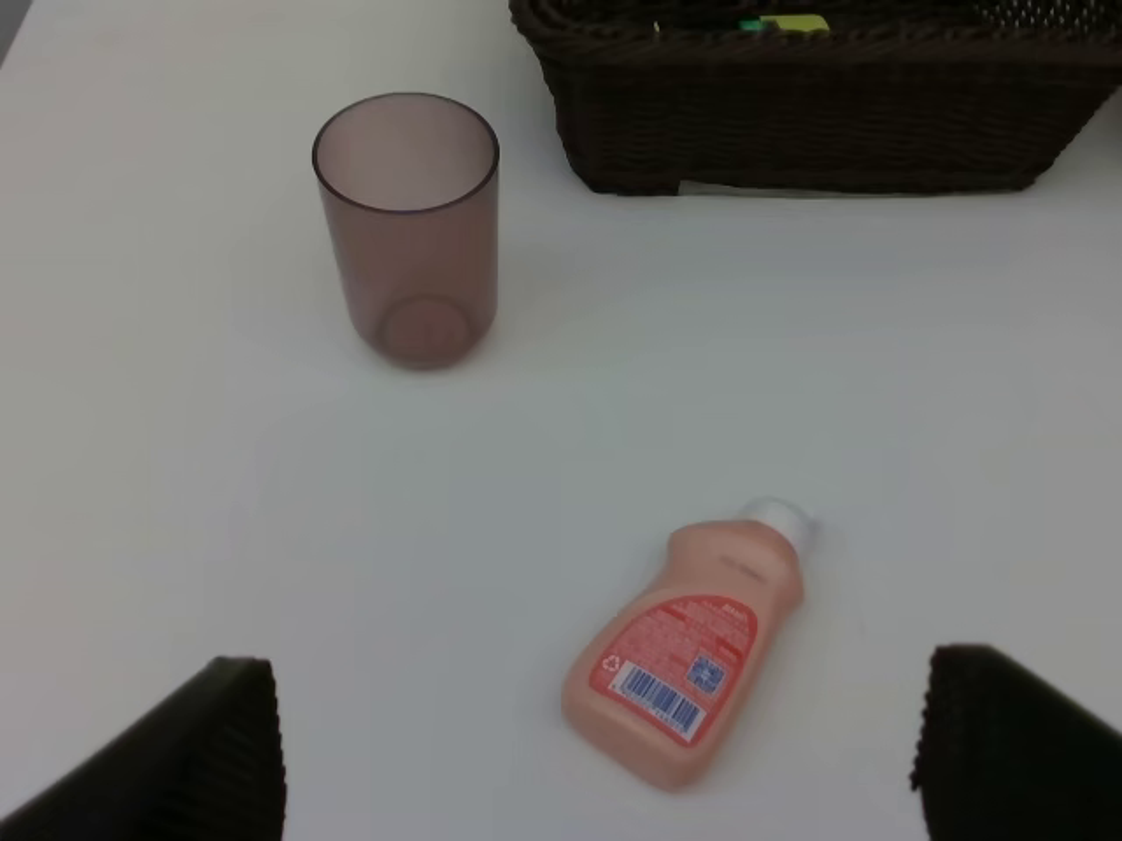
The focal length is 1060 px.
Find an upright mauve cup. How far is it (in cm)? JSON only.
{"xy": [409, 228], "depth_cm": 38.4}
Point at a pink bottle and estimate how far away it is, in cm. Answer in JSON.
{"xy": [689, 649], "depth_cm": 36.2}
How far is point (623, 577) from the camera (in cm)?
41.2
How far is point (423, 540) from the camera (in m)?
0.42
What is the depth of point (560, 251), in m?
0.51
